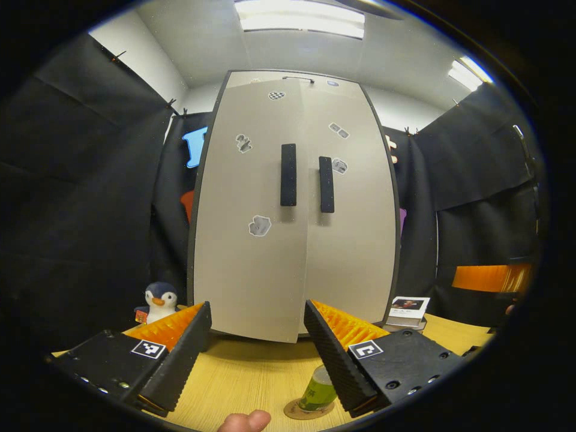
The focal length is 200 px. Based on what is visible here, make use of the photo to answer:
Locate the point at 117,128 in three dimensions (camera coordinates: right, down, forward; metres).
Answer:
(-0.893, -0.560, 0.622)

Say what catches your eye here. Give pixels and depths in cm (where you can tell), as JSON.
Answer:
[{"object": "green bottle", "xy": [319, 390]}, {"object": "toy penguin", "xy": [159, 302], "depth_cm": 44.5}, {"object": "round coaster", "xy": [297, 413]}, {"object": "tall beige cabinet", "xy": [296, 240]}]

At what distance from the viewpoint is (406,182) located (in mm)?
1064

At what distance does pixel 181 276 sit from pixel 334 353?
1.168 m

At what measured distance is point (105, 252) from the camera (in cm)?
57.8

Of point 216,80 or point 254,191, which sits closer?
point 254,191

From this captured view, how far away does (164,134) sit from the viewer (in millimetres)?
1113

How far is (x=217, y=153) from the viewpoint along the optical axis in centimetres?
41.3

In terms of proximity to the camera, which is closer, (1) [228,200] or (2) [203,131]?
(1) [228,200]

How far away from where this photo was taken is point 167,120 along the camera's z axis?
113.9cm

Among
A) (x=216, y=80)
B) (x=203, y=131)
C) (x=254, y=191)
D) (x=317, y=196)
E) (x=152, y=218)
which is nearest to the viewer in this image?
(x=254, y=191)

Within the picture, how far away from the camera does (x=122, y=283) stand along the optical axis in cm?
63.6

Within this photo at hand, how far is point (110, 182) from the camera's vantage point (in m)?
0.640

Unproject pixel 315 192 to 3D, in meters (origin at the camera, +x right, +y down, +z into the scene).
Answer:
(0.064, -0.059, 0.436)

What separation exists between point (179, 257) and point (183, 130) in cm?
109.1

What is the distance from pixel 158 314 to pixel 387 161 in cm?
86.8

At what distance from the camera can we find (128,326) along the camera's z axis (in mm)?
588

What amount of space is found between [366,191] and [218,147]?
1.258 feet
